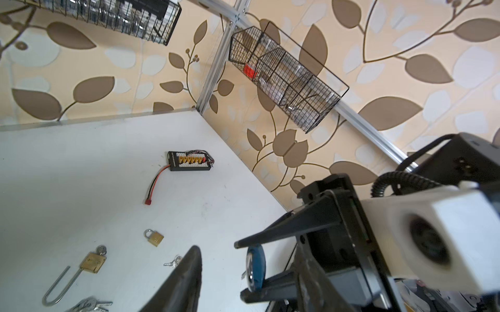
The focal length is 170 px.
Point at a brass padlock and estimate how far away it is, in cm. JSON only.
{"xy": [155, 238], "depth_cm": 41.3}
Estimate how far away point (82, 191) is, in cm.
40.6
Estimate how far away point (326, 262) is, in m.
0.14
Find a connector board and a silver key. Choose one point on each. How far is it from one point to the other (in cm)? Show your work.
Connector board: pixel (183, 160), depth: about 59.0 cm
Silver key: pixel (165, 264), depth: about 39.7 cm
Difference in the image plane: about 21.9 cm
Depth difference = 59.0 - 39.7 = 19.3 cm
Straight-line distance = sqrt(difference in the image plane^2 + depth difference^2) = sqrt(21.9^2 + 19.3^2) = 29.2 cm
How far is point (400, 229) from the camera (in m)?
0.09
